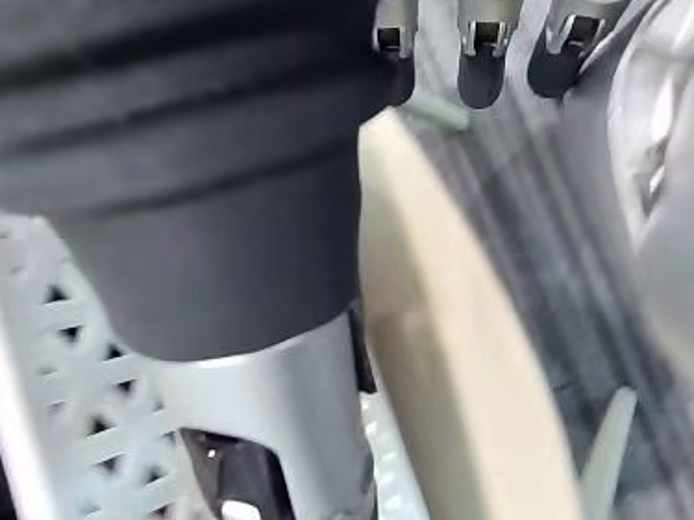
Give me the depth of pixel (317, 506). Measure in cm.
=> Its depth is about 7.5 centimeters.
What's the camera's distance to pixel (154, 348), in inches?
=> About 2.7 inches from the camera.
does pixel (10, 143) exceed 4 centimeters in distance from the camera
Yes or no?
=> Yes
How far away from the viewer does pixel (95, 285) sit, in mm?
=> It's about 68 millimeters away.
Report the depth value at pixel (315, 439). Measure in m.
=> Looks like 0.072 meters.
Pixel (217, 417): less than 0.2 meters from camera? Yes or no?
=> Yes
